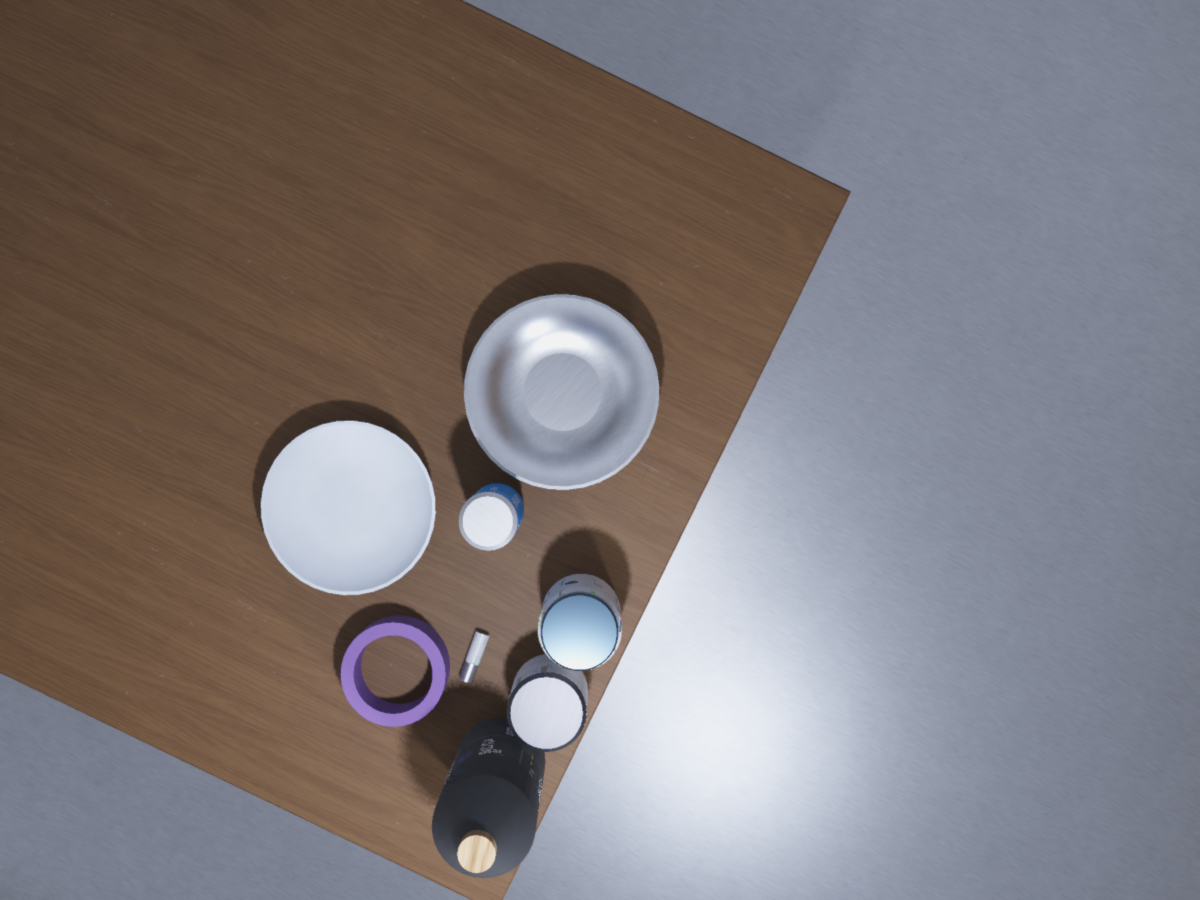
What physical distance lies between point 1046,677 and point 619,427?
1.157 meters

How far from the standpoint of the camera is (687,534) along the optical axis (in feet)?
7.893

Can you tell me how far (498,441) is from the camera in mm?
1531

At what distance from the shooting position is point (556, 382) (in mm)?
1549

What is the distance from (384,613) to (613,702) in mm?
913

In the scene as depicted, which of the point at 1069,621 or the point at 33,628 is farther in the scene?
the point at 1069,621

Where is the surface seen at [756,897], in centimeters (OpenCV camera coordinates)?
(24.0, 68.7, 242.8)

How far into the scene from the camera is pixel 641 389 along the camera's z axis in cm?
153.0

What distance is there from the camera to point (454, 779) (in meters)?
1.355

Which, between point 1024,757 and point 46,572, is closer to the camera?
point 46,572

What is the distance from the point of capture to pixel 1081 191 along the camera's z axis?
238.4cm

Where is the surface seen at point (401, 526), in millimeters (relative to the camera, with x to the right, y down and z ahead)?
(-195, 75, 1551)

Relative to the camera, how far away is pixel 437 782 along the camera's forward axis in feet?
5.147

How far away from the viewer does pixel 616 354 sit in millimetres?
1539

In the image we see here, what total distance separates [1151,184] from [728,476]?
0.774 meters

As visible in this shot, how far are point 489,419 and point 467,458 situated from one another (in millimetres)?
50
